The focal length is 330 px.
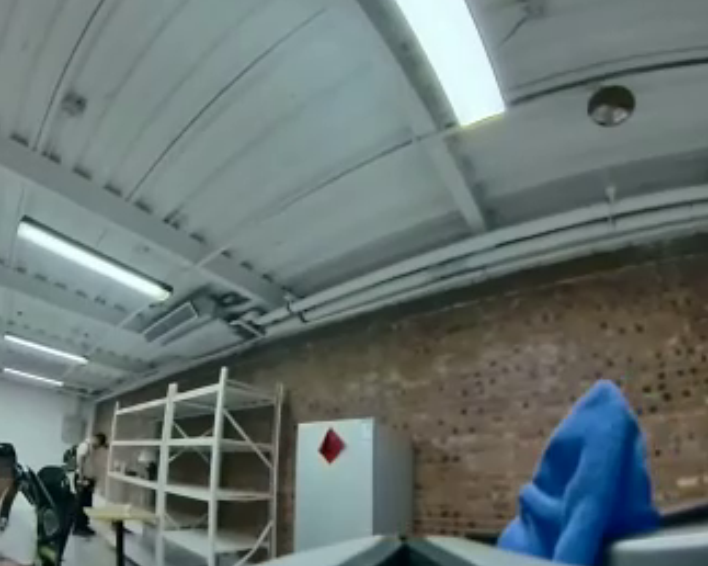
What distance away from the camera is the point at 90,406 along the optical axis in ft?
15.056

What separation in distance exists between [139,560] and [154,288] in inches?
104.95

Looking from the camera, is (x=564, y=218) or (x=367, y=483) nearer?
(x=367, y=483)

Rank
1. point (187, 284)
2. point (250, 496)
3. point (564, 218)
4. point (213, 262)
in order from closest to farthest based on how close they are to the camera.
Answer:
1. point (564, 218)
2. point (250, 496)
3. point (213, 262)
4. point (187, 284)

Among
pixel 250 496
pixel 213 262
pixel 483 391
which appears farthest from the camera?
pixel 213 262

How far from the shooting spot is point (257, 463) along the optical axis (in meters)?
2.545

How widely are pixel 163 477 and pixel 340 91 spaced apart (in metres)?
3.012

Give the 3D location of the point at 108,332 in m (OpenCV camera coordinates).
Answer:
(-3.063, 0.457, 3.647)

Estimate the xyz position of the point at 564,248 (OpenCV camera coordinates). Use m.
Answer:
(1.218, -0.252, 1.756)

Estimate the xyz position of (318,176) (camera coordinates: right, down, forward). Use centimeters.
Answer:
(-20.2, -61.1, 193.0)

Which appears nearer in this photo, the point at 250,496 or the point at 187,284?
the point at 250,496

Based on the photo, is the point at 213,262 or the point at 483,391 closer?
the point at 483,391

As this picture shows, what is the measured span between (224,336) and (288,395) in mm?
1092

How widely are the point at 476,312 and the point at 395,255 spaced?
0.783 metres

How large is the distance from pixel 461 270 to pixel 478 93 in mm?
1143

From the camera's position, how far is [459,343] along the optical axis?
203.8 cm

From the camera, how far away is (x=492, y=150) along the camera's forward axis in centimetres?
168.8

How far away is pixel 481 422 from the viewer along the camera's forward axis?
1.710 m

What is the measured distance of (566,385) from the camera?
1529 millimetres

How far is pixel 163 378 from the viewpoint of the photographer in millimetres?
4178

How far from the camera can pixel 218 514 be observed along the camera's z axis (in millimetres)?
2535

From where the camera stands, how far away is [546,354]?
167.8 cm

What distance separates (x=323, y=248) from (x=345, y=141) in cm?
94.4
